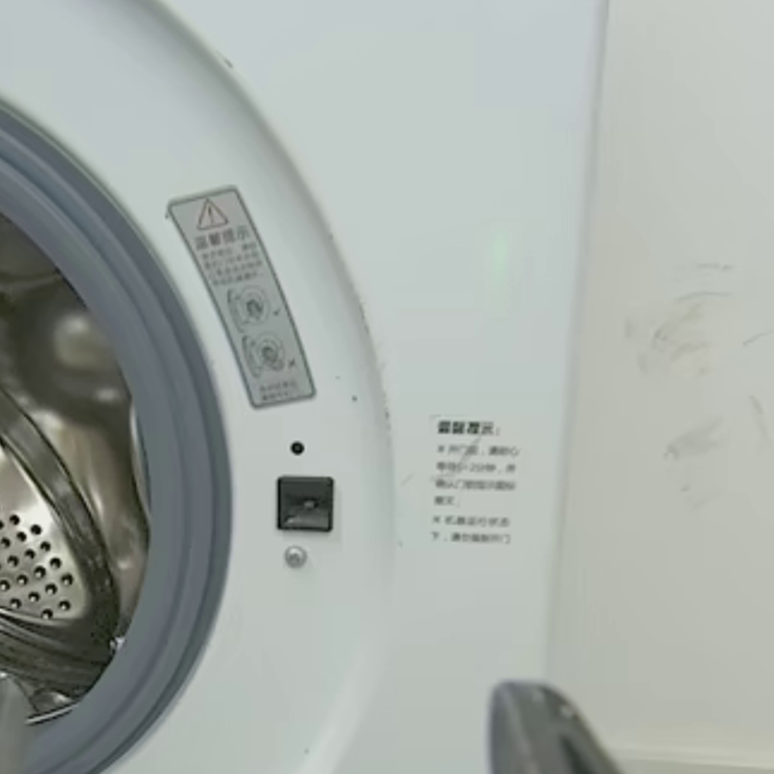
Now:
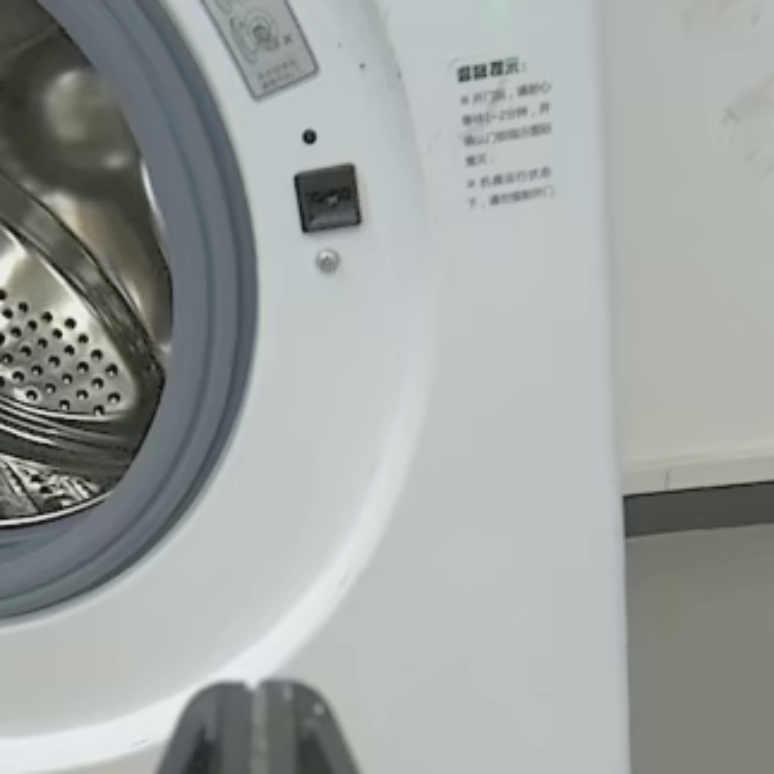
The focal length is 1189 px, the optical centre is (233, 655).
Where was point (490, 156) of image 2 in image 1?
[456, 500]
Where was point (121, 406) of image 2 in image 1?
[69, 614]
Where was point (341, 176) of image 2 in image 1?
[320, 486]
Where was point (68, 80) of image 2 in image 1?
[78, 324]
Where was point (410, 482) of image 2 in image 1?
[341, 771]
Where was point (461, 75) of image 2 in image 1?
[441, 428]
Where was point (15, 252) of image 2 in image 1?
out of view
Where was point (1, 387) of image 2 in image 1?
out of view
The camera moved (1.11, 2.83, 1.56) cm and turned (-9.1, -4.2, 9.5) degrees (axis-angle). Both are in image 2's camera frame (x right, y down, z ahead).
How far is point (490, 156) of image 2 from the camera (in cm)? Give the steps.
In image 1: (456, 500)
Lens distortion: small
Without the rotation = (456, 500) rotated by (9.1, 4.2, -9.5) degrees = (511, 254)
Shift in y = 254 - 156 = 98 px
Pixels from centre = 254 - 655 = -401 px
Depth = (focal length × move down - pixels from centre × move ahead) / shift = (1189 × 2.83 - (-401) × 1.56) / 98 = (3364.87 - (-625.56)) / 98 = 3990.43 / 98 = 40.7 cm
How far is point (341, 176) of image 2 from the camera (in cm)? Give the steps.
In image 1: (320, 486)
Lens distortion: small
Without the rotation = (320, 486) rotated by (9.1, 4.2, -9.5) degrees = (366, 266)
Shift in y = 266 - 176 = 90 px
Pixels from centre = 266 - 655 = -389 px
Depth = (focal length × move down - pixels from centre × move ahead) / shift = (1189 × 2.83 - (-389) × 1.56) / 90 = (3364.87 - (-606.84)) / 90 = 3971.71 / 90 = 44.1 cm
